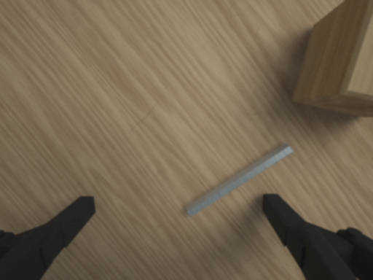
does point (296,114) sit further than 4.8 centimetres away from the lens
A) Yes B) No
A
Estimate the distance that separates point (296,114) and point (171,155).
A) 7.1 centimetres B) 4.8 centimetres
A
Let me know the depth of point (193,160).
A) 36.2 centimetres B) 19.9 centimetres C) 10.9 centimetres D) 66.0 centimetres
C
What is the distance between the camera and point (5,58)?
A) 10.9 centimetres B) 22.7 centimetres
A
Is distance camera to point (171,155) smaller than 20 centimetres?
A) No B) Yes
B
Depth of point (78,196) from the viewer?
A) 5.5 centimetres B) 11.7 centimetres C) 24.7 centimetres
B
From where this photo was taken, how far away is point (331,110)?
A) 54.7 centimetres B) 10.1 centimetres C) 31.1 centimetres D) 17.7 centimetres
B
